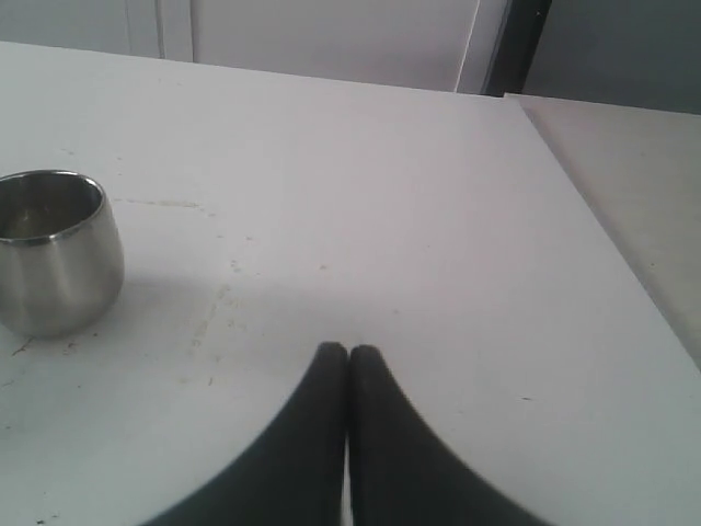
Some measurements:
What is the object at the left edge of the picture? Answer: It is a shiny silver metal cup or bowl.
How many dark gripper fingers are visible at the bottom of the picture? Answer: Two.
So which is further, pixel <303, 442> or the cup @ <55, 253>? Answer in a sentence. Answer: Comparing how far pixel <303, 442> and the cup @ <55, 253> are from the camera, the farther is the cup @ <55, 253>.
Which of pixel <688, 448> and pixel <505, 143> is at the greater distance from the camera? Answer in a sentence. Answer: Seen from the camera, of pixel <688, 448> and pixel <505, 143> the further one is pixel <505, 143>.
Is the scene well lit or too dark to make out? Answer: Well lit, with soft, even light.
